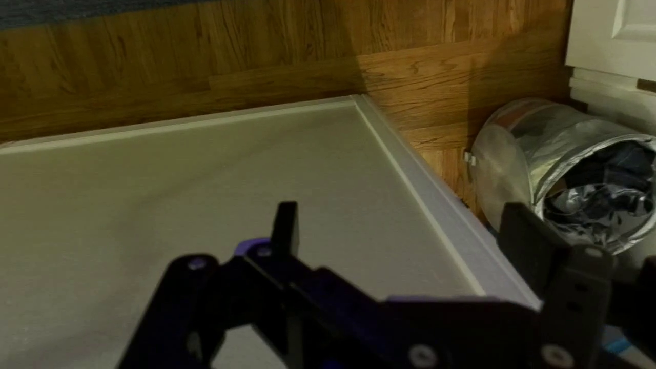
Question: Please compute the straight-line distance between the surface at (462, 113) and the surface at (447, 27). Reply in plain English.
Answer: They're about 0.34 m apart.

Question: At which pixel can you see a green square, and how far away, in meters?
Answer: I can't tell, because I don't see any green square.

Question: What depth would a depth sensor at the camera report for the surface at (552, 318)? Reply in plain English.
Answer: 0.08 m or so.

